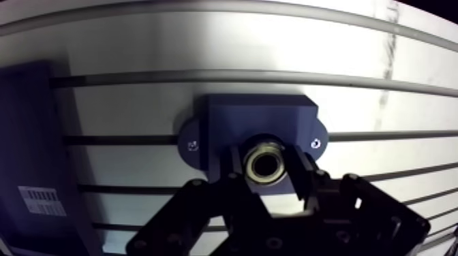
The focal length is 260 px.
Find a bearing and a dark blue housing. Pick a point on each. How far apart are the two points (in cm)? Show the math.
Bearing: at (264, 166), depth ≈ 17.8 cm
Dark blue housing: at (255, 119), depth ≈ 17.1 cm
Offset in the image plane ≈ 3.3 cm
Depth offset = 17.8 − 17.1 = 0.7 cm
Distance = √(offset in the image plane² + depth offset²) = √(3.3² + 0.7²) = 3.4 cm
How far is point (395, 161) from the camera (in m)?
0.23
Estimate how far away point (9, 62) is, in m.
0.16
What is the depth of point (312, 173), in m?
0.14
